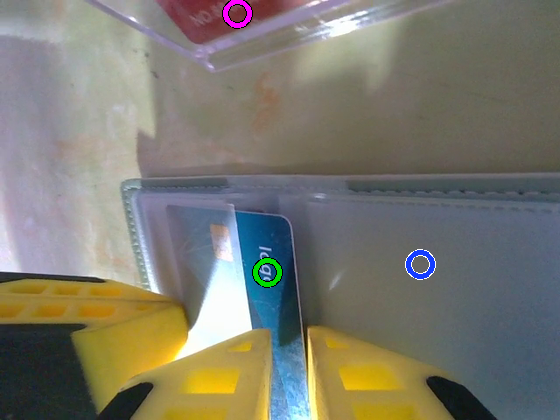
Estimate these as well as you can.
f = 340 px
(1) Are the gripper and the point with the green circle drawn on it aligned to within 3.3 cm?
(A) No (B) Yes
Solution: (B)
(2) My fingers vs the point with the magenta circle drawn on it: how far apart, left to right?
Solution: 1.2 cm to the left
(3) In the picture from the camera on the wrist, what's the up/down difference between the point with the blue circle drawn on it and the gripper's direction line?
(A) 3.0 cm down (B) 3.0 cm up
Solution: (B)
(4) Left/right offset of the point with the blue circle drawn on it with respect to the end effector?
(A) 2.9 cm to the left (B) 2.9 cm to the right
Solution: (B)
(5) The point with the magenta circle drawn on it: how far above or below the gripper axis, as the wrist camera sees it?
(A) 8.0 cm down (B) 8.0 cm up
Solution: (B)
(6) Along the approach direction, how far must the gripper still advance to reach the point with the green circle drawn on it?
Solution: 1.3 cm
